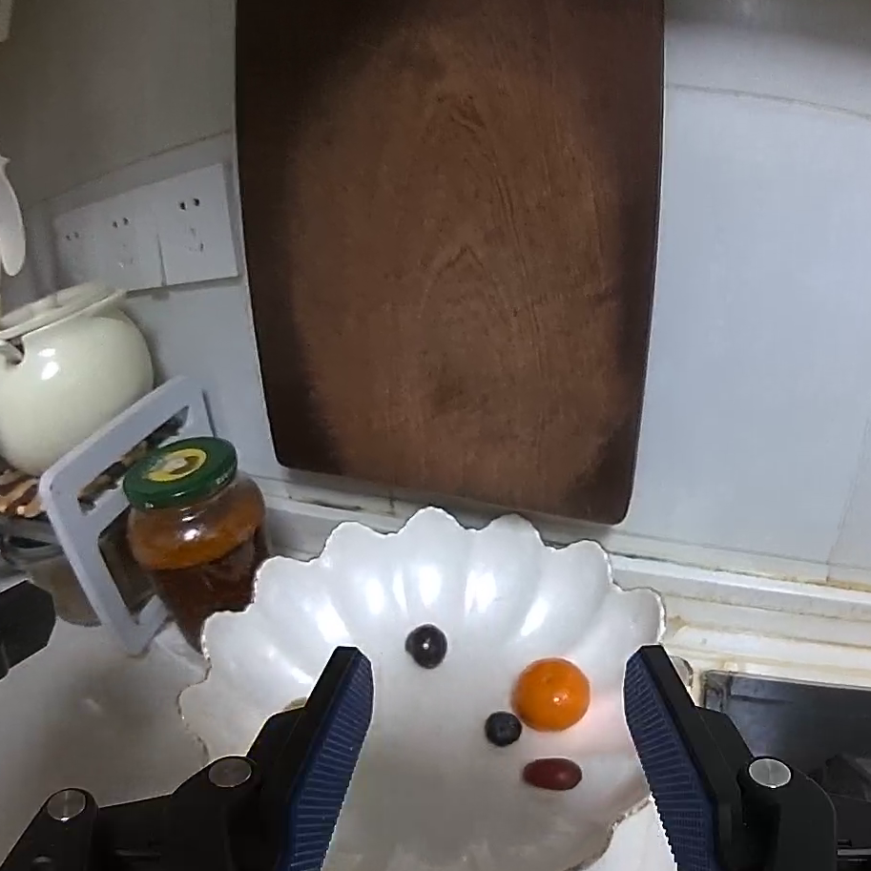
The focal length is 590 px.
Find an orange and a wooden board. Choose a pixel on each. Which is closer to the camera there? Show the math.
Orange: pixel (549, 698), depth ≈ 32.5 cm
Wooden board: pixel (449, 116), depth ≈ 27.0 cm
Compare the depths: 27.0 < 32.5
Closer to the camera: wooden board
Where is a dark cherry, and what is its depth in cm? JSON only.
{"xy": [428, 642], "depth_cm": 37.5}
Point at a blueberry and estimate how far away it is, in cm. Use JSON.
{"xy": [502, 728], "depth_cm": 32.6}
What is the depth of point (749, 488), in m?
0.367
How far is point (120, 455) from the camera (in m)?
0.357
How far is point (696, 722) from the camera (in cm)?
8.9
